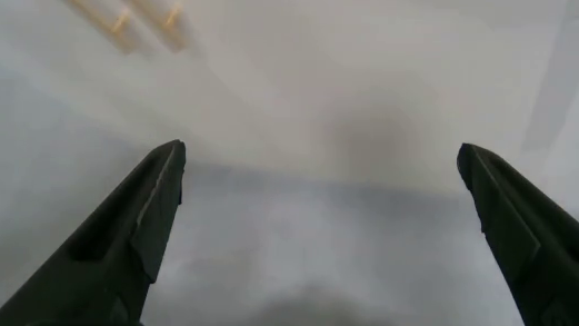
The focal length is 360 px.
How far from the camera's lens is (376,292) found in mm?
752

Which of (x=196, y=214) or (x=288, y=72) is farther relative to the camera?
(x=196, y=214)

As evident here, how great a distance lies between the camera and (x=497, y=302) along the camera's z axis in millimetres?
656

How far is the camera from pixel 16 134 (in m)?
0.70

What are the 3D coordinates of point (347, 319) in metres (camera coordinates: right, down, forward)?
(0.120, 0.325, 0.752)

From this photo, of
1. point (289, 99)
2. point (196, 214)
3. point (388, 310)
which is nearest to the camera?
point (289, 99)

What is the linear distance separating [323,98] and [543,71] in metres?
0.24

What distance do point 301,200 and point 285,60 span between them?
534mm

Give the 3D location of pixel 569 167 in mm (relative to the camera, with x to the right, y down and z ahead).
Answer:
(385, 6, 489)

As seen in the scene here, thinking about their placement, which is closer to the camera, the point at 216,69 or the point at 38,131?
the point at 216,69

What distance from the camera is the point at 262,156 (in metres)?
0.76

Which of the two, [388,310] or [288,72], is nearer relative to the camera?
[288,72]

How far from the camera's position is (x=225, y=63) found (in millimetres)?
468

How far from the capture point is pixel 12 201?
715mm

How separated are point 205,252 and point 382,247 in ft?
1.55

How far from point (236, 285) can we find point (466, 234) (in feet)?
1.76

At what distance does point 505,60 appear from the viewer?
33.9 centimetres

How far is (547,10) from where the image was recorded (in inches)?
11.03

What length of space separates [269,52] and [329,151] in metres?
0.27

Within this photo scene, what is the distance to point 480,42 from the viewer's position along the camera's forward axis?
0.33m

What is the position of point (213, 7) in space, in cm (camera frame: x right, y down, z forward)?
(-7.8, -16.0, 37.5)

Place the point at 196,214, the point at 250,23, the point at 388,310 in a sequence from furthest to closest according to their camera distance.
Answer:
1. the point at 196,214
2. the point at 388,310
3. the point at 250,23

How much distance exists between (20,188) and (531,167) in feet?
2.97
